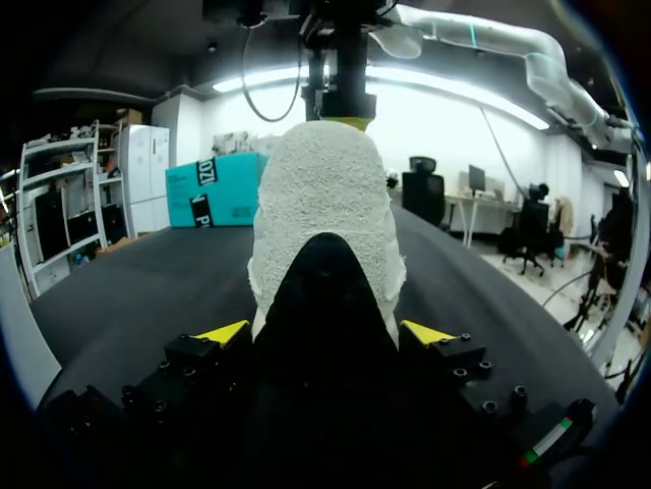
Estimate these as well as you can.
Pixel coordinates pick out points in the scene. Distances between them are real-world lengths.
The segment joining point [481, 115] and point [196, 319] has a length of 428.8 cm.
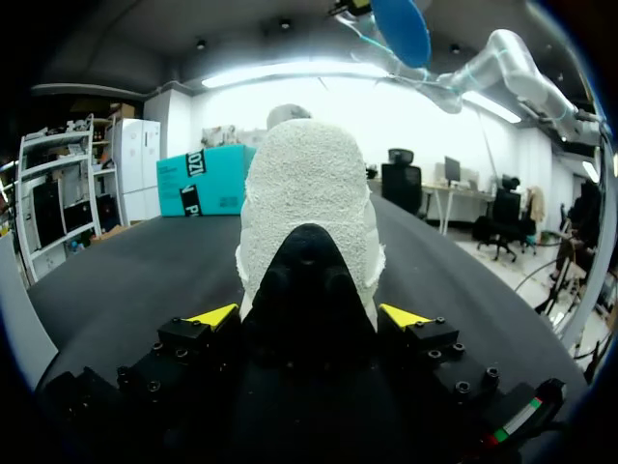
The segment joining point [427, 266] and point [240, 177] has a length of 38.4 cm.
